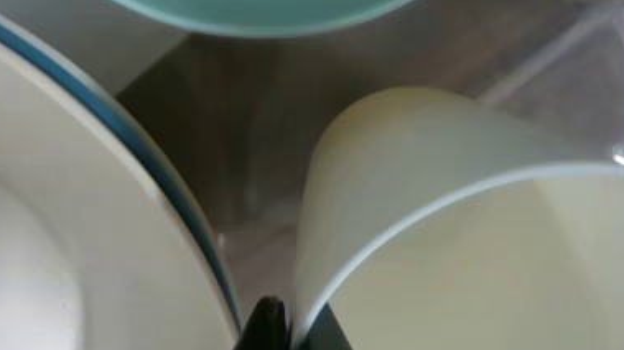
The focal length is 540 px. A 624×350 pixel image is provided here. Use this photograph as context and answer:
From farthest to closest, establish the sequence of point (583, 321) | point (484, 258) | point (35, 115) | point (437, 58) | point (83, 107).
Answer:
point (437, 58), point (484, 258), point (583, 321), point (35, 115), point (83, 107)

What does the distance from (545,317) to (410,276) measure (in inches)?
1.46

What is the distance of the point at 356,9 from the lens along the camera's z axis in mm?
112

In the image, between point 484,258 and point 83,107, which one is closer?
point 83,107

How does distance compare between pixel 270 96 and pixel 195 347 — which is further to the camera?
pixel 270 96

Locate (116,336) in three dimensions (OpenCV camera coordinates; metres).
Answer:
(-0.055, 0.045, 0.151)

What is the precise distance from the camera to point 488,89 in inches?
7.28

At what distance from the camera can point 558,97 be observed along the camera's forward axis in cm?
18.9

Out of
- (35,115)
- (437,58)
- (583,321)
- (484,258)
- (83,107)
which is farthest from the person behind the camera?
(437,58)

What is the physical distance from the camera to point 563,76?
0.615 feet

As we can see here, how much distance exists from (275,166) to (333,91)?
0.104ft

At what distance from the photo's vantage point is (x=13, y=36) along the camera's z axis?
0.319 ft

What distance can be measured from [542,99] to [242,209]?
4.39 inches

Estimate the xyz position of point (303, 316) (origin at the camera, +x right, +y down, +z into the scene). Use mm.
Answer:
(-1, 21, 83)

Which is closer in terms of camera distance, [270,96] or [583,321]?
[583,321]

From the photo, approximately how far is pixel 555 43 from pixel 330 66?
0.080 metres

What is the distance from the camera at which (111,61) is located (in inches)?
6.37

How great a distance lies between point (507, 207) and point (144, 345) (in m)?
0.109

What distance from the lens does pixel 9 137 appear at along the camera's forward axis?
12.7cm

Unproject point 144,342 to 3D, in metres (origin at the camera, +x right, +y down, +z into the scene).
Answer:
(-0.045, 0.045, 0.146)

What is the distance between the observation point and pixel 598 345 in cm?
13.3

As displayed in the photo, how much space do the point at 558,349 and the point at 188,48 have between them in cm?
13.4

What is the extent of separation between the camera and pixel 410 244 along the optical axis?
165mm
